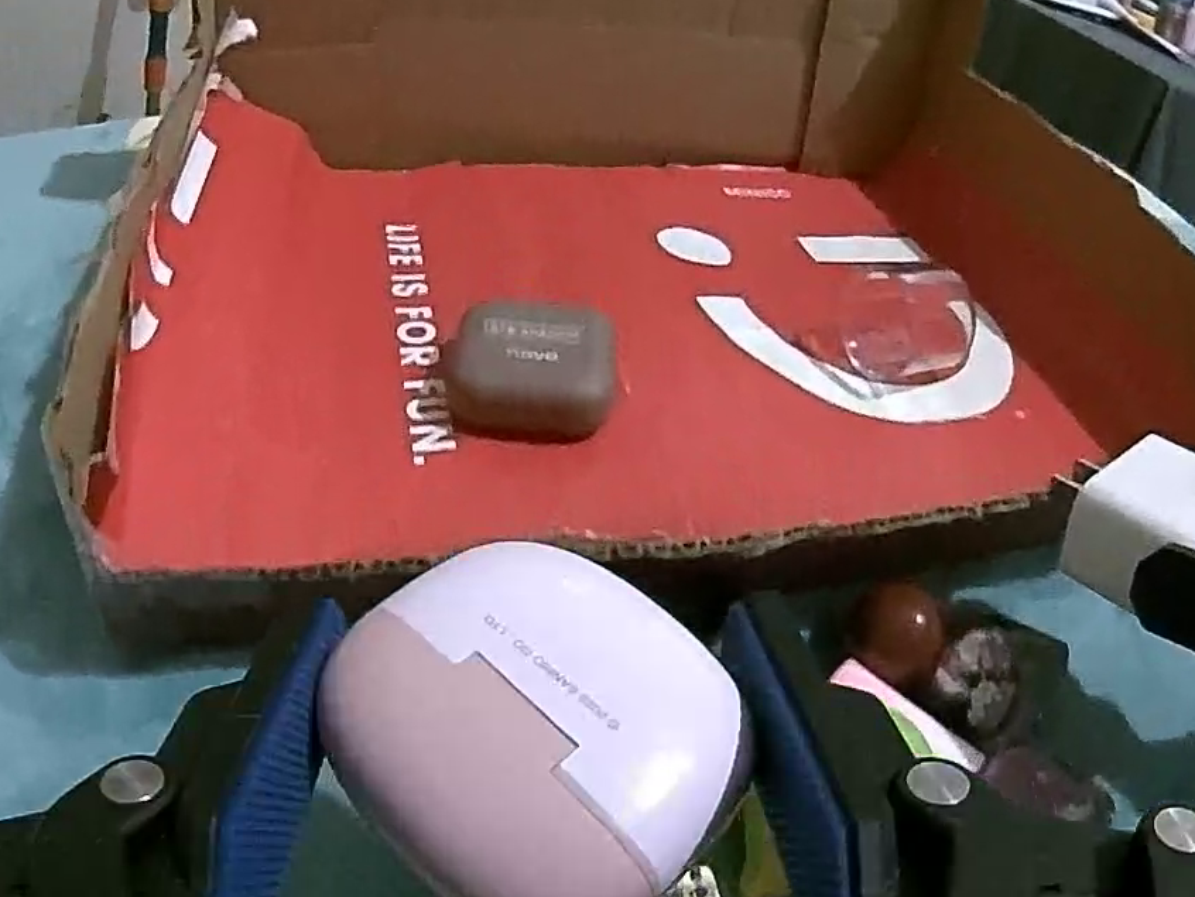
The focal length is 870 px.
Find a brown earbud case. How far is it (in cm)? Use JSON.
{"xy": [531, 372], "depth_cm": 24.4}
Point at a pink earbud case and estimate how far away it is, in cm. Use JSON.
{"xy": [531, 760], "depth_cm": 8.6}
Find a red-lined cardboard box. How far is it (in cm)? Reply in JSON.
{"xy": [284, 577], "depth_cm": 15.9}
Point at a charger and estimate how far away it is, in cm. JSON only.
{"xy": [1188, 527], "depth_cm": 14.0}
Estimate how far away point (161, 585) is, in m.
0.158
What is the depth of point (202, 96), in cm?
28.9
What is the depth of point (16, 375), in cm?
25.6
